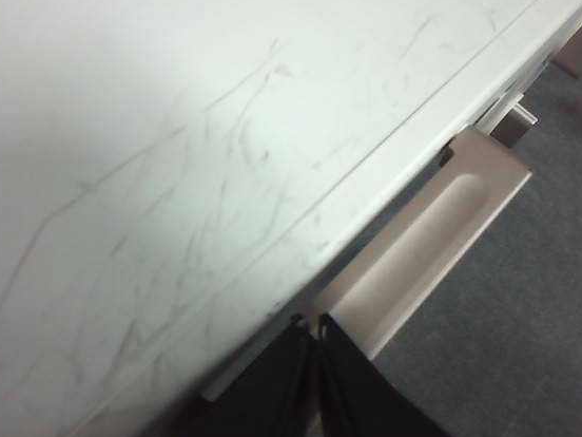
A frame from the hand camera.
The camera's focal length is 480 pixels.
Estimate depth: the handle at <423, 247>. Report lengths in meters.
0.142 m
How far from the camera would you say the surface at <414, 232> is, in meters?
0.143 m
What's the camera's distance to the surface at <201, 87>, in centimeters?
14.2 cm
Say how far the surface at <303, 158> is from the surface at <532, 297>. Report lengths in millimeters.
272 mm
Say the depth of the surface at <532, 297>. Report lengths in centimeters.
33.6 cm
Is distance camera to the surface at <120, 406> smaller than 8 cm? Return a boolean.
false
